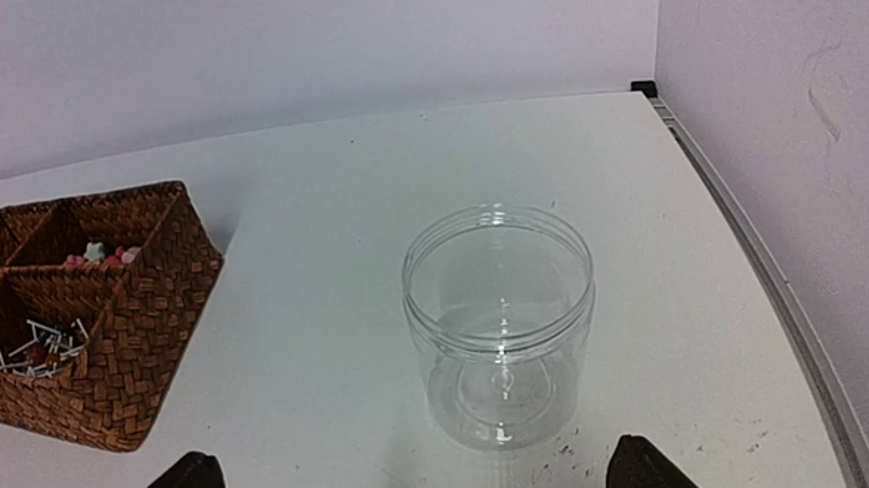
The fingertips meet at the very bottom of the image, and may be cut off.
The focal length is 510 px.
Right now, the brown woven wicker basket seen at x=138, y=311 is 25.3 centimeters from the gripper tips.
Right now, the jar seen at x=498, y=289 is 20.9 centimeters from the gripper tips.
